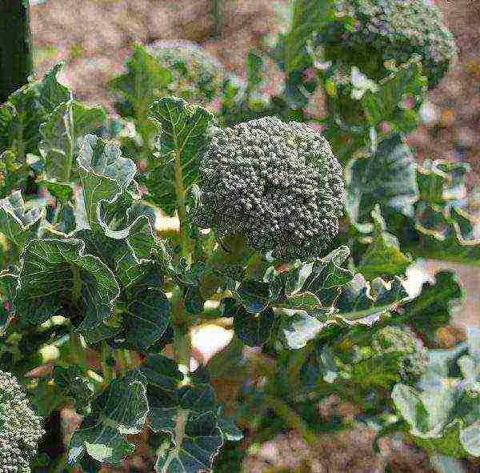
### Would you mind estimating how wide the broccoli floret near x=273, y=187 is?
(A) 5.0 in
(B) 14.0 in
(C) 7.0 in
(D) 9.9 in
A

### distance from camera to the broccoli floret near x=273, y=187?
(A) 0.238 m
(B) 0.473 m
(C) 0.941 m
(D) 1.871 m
C

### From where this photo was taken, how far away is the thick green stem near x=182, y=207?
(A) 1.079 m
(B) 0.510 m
A

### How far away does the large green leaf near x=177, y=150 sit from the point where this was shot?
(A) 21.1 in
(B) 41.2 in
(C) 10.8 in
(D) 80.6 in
B

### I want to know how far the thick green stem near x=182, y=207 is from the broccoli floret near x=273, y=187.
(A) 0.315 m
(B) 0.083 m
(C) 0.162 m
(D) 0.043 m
C

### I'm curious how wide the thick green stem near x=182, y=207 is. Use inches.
0.3 in

